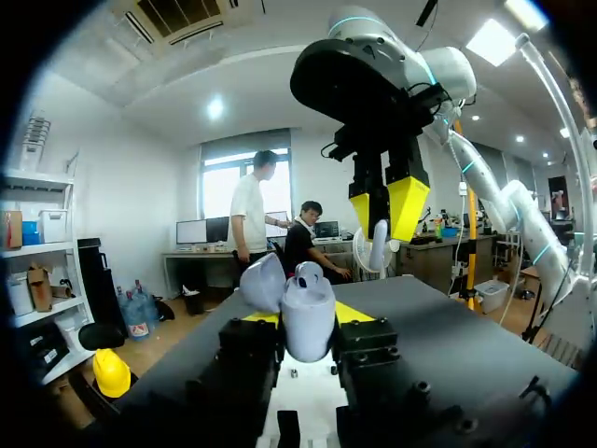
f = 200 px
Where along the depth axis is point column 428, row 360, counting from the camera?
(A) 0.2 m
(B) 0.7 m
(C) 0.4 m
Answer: A
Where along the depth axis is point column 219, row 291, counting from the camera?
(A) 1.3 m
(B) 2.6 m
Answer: B
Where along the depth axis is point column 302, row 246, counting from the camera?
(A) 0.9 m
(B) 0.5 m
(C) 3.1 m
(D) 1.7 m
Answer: D
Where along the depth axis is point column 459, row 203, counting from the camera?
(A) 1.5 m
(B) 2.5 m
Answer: B
